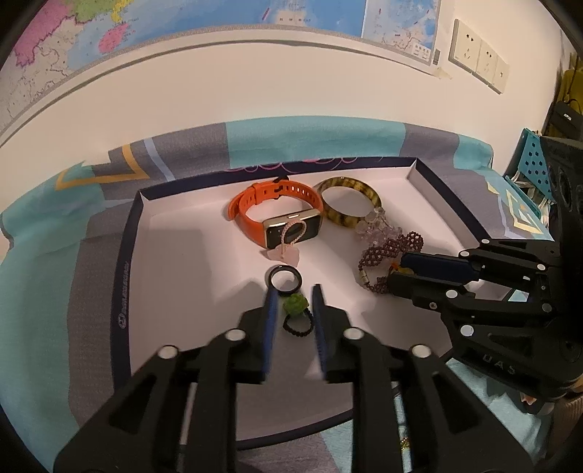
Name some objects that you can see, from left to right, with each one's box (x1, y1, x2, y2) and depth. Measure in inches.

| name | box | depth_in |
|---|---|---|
| orange smartwatch | [228, 177, 323, 249] | 5.9 |
| pink heart pendant | [267, 243, 300, 267] | 6.0 |
| green beaded ring | [283, 293, 314, 337] | 5.1 |
| yellow tortoiseshell bangle | [317, 176, 382, 228] | 7.1 |

